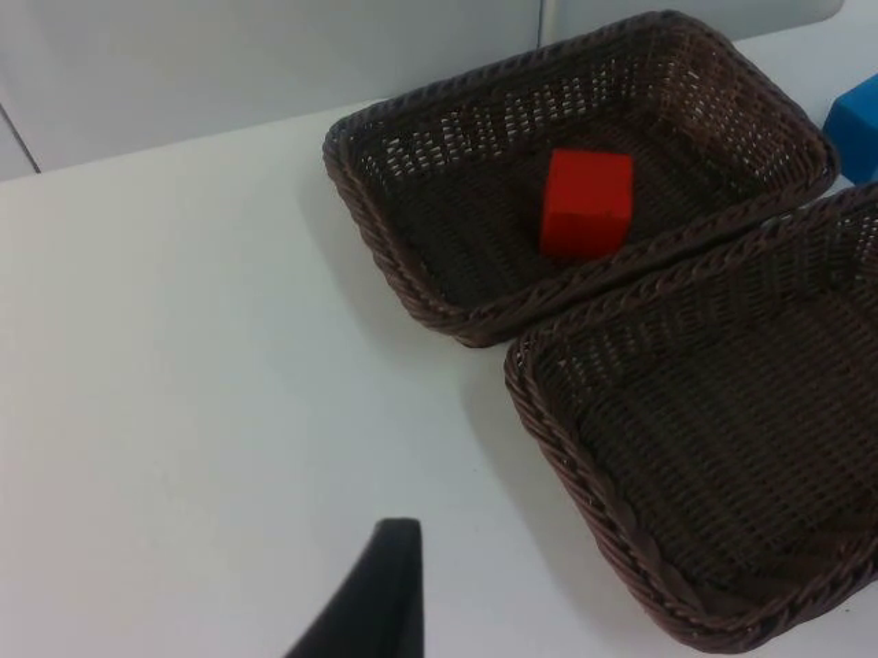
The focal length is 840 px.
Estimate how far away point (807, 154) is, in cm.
53.3
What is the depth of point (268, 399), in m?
0.519
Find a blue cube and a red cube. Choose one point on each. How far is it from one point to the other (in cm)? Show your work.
Blue cube: at (852, 124), depth ≈ 58.0 cm
Red cube: at (590, 185), depth ≈ 51.7 cm
Difference in the image plane ≈ 19.6 cm
Depth difference = 58.0 − 51.7 = 6.3 cm
Total distance = √(difference in the image plane² + depth difference²) = √(19.6² + 6.3²) = 20.6 cm
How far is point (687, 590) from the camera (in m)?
0.412
